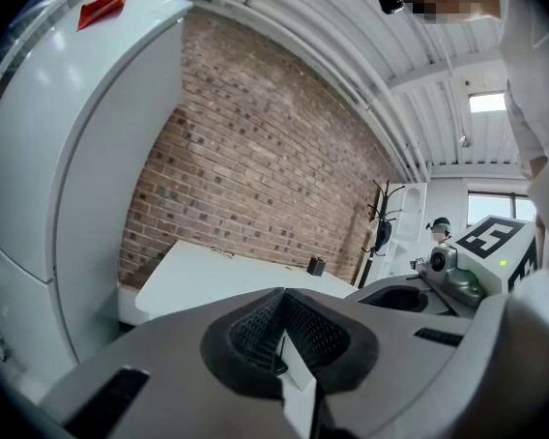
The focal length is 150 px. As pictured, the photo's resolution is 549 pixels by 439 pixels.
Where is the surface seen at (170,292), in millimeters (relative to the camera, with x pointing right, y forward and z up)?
(-281, 329, -197)

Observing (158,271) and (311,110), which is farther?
(311,110)

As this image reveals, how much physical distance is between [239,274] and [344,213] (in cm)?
115.7

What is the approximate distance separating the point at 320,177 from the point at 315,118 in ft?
1.718

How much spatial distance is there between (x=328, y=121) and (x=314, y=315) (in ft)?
4.955

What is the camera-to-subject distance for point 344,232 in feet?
4.564

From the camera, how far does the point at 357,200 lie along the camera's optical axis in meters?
1.435

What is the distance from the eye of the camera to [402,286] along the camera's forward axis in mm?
120

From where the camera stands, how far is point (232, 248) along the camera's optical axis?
91.2cm

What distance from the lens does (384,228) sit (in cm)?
112.3

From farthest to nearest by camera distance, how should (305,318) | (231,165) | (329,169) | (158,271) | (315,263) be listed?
1. (329,169)
2. (315,263)
3. (231,165)
4. (158,271)
5. (305,318)

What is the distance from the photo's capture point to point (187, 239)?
0.783 meters

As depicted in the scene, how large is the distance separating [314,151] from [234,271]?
1054mm

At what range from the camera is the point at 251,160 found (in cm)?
89.3

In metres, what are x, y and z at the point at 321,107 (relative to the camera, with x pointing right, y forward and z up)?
(0.414, 1.089, 1.014)

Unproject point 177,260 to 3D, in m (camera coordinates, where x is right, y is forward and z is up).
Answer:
(-0.390, 0.521, -0.165)

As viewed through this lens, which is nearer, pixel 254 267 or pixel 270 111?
pixel 254 267

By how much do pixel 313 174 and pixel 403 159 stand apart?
1936 mm

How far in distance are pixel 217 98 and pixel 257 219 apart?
0.830 m

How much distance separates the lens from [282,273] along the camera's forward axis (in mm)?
874

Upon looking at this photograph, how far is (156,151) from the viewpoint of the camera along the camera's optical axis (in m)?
0.643

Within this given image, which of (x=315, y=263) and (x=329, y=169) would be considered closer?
(x=315, y=263)

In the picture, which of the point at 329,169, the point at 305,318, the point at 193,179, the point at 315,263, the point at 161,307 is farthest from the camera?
the point at 329,169
